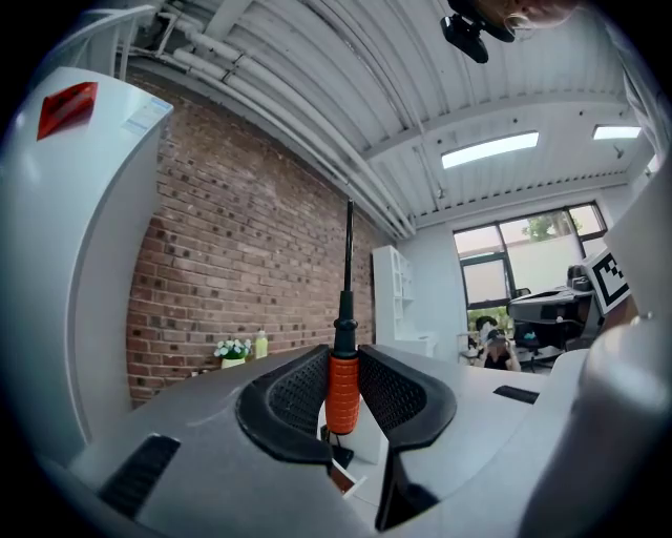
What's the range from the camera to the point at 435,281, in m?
2.62
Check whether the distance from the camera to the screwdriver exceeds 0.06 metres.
Yes
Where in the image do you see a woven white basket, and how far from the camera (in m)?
Not in the image
